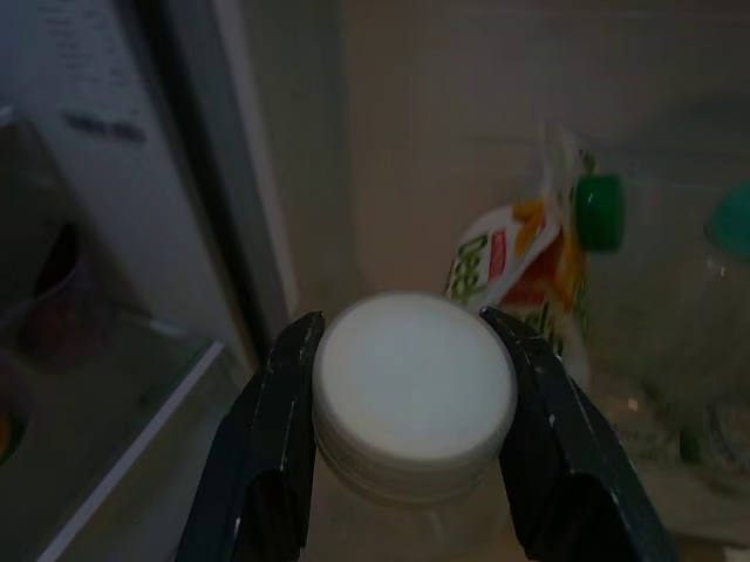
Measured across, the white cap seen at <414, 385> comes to 34 mm.
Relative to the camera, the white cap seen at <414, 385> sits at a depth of 80 mm.
